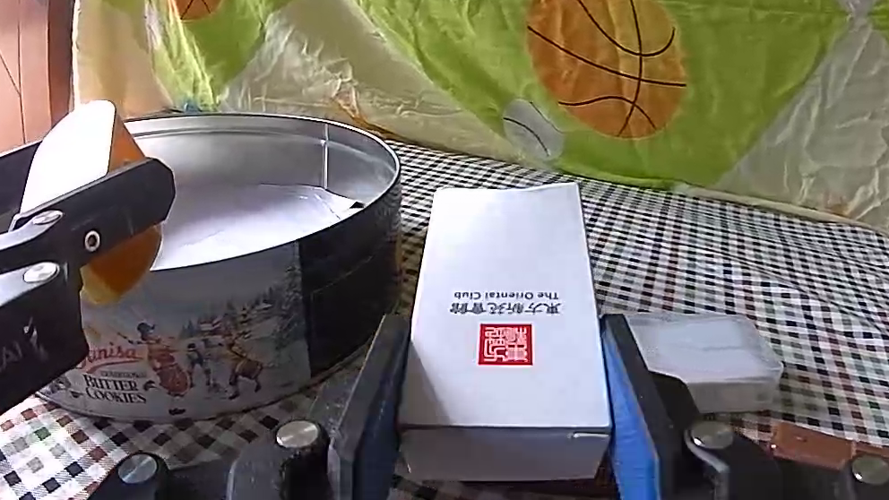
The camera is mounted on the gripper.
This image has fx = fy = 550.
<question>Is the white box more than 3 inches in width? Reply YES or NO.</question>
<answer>NO.</answer>
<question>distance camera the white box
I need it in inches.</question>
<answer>4.4</answer>
